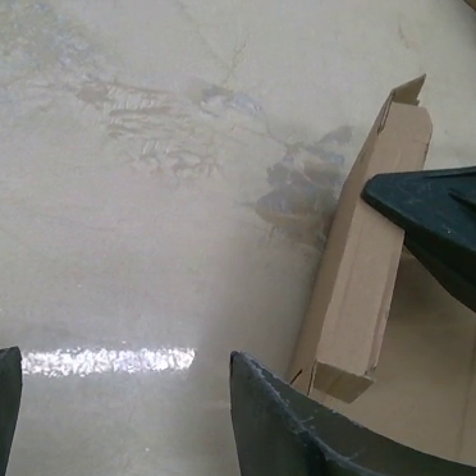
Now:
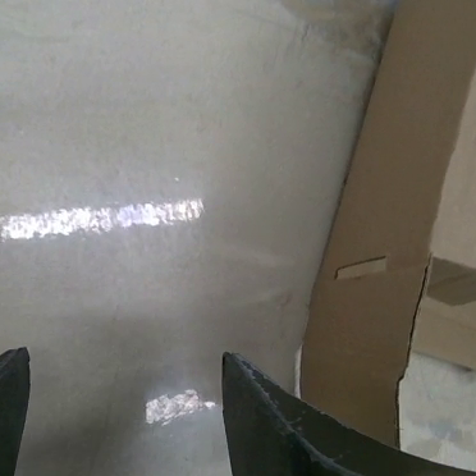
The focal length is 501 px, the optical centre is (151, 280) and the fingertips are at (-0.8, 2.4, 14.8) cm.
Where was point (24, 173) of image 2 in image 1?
[79, 312]
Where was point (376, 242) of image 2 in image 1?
[301, 363]
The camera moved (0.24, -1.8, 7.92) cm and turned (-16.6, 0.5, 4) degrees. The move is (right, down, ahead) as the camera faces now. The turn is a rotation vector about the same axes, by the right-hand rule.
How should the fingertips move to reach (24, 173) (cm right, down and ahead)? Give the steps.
Same point in image 1: (79, 312)
Lens distortion: small
Corrected for the turn = (79, 312) rotated by (16.6, -0.5, -4) degrees = (70, 170)
Shift in x = 70 - 24 = 46 px
Pixels from centre = 70 - 151 = -81 px
Depth = (focal length * move right - pixels from centre * move ahead) / shift = (501 * 0.24 - (-81) * 7.92) / 46 = (120.24 - (-641.52)) / 46 = 761.76 / 46 = 16.6 cm
Right of the camera = (x - centre x) * depth / focal length = (24 - 151) * 16.6 / 501 = -4.2 cm
Down from the camera = (y - centre y) * depth / focal length = (173 - 280) * 16.6 / 501 = -3.5 cm
From the fingertips = (right, down, depth) - fingertips = (-4.2, -3.5, 16.6) - (-0.8, 2.4, 14.8) = (-3.4, -5.9, 1.8) cm
Would closing now pinch that exact spot? no
